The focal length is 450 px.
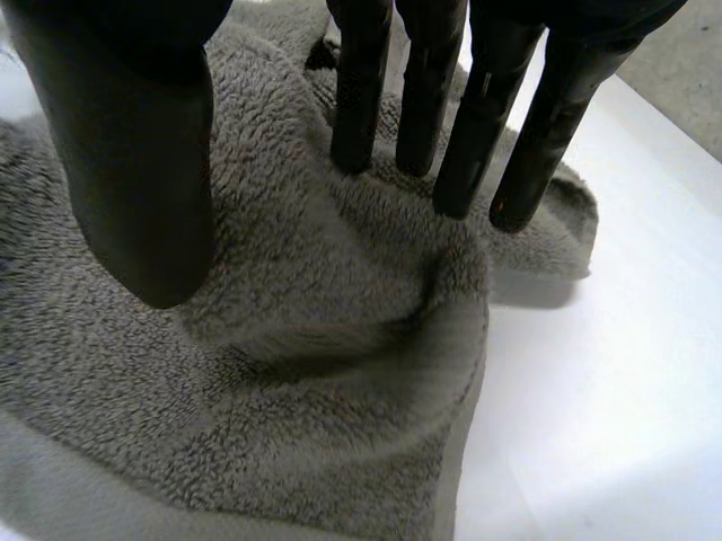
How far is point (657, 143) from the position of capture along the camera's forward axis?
540 mm

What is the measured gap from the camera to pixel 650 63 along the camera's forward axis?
62.8 centimetres

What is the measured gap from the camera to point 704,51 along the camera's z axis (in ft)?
1.871

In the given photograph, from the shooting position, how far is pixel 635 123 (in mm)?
566

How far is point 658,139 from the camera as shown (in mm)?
551

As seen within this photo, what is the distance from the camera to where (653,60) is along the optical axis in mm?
623

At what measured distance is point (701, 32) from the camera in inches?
22.56

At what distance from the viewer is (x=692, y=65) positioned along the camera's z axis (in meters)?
0.583
